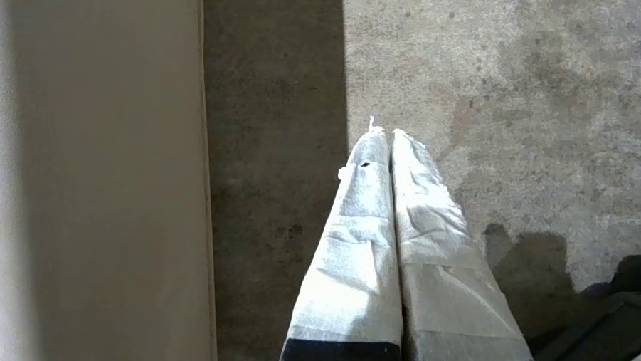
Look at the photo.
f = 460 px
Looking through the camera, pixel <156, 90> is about 31.8 centimeters away.
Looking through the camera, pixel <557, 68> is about 54.2 centimeters away.
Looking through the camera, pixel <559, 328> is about 56.2 centimeters away.
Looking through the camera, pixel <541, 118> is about 54.8 centimeters away.
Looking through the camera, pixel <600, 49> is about 53.5 centimeters away.
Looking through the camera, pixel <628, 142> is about 53.9 centimeters away.
